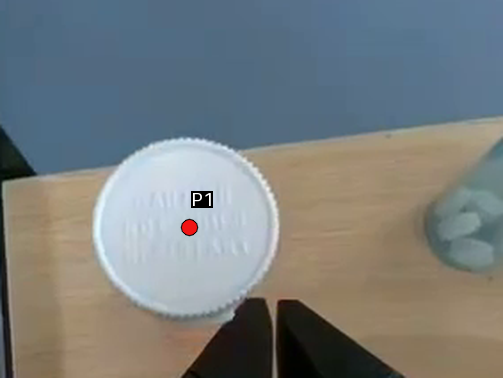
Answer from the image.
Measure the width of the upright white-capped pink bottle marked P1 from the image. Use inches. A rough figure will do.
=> approx. 1 inch
